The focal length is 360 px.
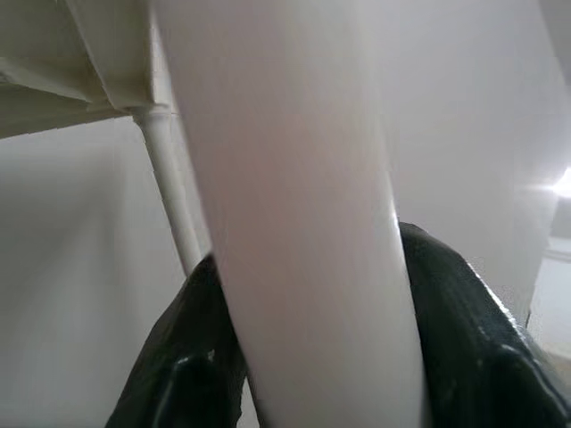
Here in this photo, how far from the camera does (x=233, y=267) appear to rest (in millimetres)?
60

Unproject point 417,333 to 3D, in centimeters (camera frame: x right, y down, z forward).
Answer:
(2.4, 2.2, 6.3)

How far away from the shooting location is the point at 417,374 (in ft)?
0.199

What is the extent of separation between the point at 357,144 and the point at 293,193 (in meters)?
0.013

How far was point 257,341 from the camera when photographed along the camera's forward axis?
6.0 cm

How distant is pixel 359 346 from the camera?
57 millimetres

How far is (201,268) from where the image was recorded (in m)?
0.071

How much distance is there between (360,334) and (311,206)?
0.022 metres

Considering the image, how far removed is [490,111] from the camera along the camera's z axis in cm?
84.4

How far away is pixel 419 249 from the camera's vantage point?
69 millimetres

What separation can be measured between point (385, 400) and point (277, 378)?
0.018m

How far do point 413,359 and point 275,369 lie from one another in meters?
0.023

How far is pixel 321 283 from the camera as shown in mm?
56

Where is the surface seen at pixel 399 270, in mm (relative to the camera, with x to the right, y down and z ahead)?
(20, 11, 62)

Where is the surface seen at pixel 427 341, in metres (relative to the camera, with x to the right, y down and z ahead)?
(0.024, 0.023, 0.061)

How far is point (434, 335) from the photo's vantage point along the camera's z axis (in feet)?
0.197

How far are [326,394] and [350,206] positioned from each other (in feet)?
0.100
